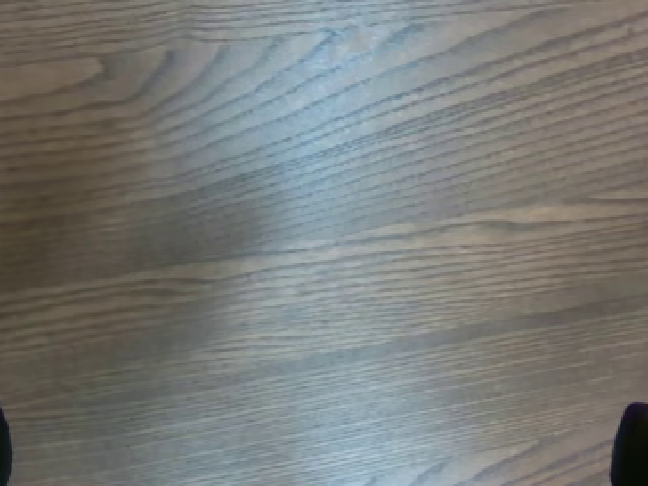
The point at <615, 472> is how far from the camera? (Unit: inches) Format: JSON
=> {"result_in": 3.7}
The point at <615, 186> is how far from the camera? (Unit: inches) Format: JSON
=> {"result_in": 15.1}
The point at <232, 339> is how far from the camera? (Unit: inches) Format: JSON
=> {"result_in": 13.9}
The point at <232, 381> is how far from the camera? (Unit: inches) Format: JSON
=> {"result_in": 14.1}
The point at <113, 145> is how far from the camera? (Unit: inches) Format: JSON
=> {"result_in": 12.7}
